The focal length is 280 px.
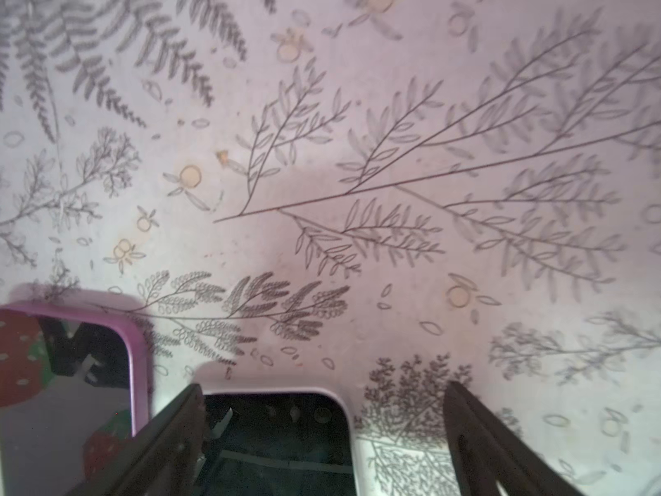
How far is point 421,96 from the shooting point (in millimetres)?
92

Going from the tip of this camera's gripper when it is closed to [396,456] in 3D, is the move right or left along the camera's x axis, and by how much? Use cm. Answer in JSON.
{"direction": "right", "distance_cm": 2.9}

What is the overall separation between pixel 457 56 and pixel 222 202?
94mm

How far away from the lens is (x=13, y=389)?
11.9cm

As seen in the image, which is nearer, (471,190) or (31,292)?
(471,190)

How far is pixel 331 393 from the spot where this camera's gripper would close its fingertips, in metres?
0.006

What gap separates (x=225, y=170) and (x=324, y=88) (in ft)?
0.15

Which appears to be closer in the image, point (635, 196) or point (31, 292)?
point (635, 196)

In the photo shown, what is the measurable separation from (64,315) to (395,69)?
15.3 cm

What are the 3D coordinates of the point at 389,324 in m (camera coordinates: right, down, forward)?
(0.022, 0.026, 0.103)

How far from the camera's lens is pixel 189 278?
11.1 centimetres

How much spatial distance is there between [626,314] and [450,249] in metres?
0.06

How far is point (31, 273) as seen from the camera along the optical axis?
0.398ft

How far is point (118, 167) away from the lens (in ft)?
0.36

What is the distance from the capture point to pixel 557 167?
9.0 centimetres

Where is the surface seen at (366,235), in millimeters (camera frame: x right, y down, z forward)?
(13, -4, 100)

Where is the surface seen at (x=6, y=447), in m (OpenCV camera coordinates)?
(-0.147, 0.084, 0.125)

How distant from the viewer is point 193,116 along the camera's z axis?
4.06 inches

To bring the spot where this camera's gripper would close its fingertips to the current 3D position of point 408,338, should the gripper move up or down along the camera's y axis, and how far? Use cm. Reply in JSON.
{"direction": "up", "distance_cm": 1.7}

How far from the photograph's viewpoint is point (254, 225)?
10.5 cm

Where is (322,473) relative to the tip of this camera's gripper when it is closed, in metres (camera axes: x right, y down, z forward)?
(0.000, 0.030, 0.009)

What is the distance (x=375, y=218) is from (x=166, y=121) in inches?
3.44

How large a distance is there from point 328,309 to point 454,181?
2.42 inches

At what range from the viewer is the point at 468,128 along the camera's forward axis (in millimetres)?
92

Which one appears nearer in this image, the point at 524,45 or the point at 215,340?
the point at 524,45
